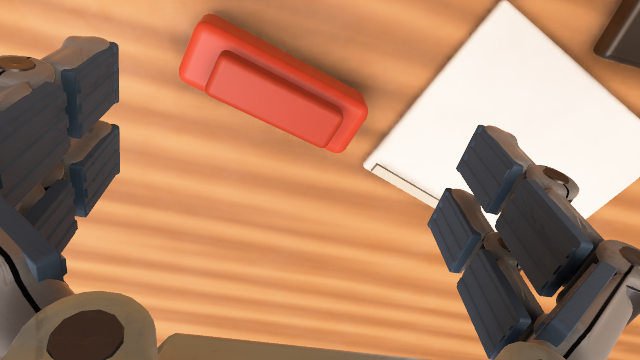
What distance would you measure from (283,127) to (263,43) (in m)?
0.06

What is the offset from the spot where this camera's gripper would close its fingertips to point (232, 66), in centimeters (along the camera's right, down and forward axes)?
(-4.5, -5.7, 10.2)

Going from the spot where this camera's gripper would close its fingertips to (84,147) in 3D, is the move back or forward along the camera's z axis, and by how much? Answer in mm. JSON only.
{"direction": "back", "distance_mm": 25}

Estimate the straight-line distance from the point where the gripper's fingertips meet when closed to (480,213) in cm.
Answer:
7.1

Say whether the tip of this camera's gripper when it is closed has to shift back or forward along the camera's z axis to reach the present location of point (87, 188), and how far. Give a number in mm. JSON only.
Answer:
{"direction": "back", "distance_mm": 26}

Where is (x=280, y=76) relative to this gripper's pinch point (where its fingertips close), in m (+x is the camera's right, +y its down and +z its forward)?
(-0.018, -0.056, 0.124)

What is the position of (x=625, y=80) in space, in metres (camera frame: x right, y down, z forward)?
(0.240, -0.078, 0.324)

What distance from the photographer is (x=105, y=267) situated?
407mm

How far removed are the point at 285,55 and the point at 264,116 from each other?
0.05 metres

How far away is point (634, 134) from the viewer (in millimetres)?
343

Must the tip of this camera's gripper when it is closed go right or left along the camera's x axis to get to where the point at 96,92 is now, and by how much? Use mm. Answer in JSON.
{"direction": "left", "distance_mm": 54}

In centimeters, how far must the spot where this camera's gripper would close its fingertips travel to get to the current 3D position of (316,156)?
20.0

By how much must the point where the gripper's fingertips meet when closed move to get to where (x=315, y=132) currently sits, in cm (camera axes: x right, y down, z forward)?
(0.5, -2.0, 13.0)

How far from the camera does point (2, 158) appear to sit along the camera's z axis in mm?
78

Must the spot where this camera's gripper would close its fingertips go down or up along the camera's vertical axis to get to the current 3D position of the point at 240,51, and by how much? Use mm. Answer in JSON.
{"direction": "up", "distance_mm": 70}

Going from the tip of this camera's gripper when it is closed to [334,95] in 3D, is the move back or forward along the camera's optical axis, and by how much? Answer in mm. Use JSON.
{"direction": "forward", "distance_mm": 135}

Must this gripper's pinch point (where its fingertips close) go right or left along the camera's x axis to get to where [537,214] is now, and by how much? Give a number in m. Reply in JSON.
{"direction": "right", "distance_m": 0.066}

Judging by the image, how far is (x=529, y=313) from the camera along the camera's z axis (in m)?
0.12

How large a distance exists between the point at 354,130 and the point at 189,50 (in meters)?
0.12

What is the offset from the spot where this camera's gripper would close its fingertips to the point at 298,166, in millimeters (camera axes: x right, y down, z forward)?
(-10, 0, 205)
